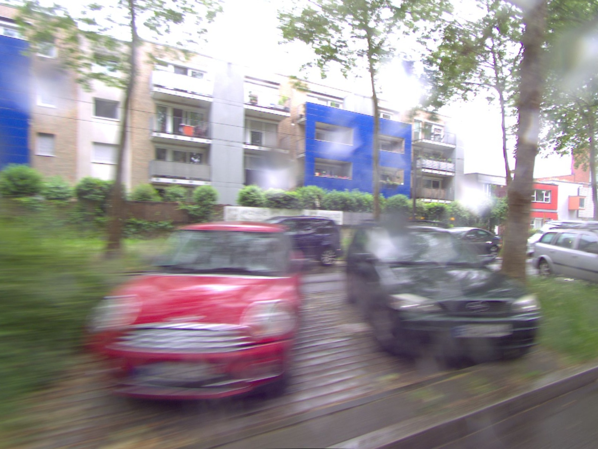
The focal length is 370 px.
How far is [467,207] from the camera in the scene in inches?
1337

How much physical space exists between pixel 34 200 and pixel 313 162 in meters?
19.5

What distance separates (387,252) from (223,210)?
1763cm

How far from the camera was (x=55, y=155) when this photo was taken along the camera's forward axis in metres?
22.5

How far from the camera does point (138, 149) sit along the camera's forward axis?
24711 mm

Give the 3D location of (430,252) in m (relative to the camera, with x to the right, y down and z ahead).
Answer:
(2.17, 0.45, 5.97)

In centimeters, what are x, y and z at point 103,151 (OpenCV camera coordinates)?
(-1289, -462, 2479)

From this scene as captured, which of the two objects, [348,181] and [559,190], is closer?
[348,181]

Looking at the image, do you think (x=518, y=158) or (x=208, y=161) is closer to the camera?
(x=518, y=158)

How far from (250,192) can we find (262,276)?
66.3 ft

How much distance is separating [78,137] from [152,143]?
434cm

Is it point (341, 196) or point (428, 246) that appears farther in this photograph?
point (341, 196)

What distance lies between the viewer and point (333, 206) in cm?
2776

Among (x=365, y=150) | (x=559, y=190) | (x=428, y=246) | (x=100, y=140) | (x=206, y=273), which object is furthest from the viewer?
(x=559, y=190)

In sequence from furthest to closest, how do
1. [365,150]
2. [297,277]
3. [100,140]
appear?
[365,150], [100,140], [297,277]

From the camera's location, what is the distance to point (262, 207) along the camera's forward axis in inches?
930

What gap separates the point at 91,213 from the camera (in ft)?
63.2

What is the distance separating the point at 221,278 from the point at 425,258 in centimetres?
370

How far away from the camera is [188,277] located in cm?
334

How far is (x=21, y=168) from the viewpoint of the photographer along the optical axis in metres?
18.2

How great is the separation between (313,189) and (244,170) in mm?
5154

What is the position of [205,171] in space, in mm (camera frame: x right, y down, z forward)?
(-6318, -3476, 25302)

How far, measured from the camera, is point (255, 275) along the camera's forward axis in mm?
3547
